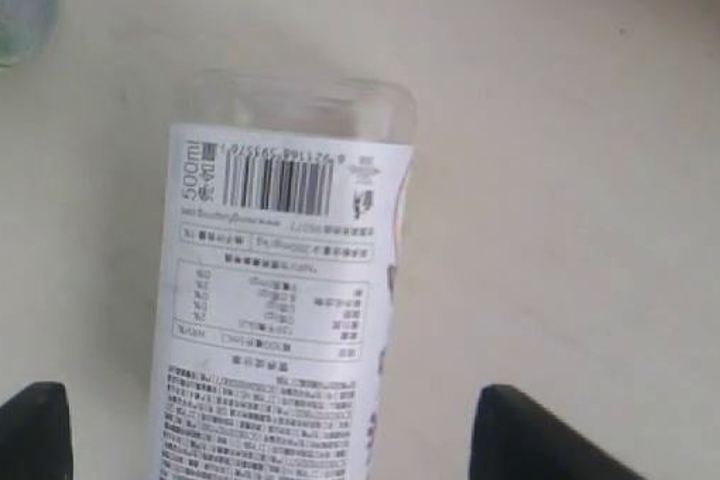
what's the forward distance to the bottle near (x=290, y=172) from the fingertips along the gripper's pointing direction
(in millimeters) About 50 millimeters along the axis.
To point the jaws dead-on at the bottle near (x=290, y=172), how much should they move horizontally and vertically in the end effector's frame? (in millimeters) The gripper should go 3 millimeters to the right and 33 millimeters up.
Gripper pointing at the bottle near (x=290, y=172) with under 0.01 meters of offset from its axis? no
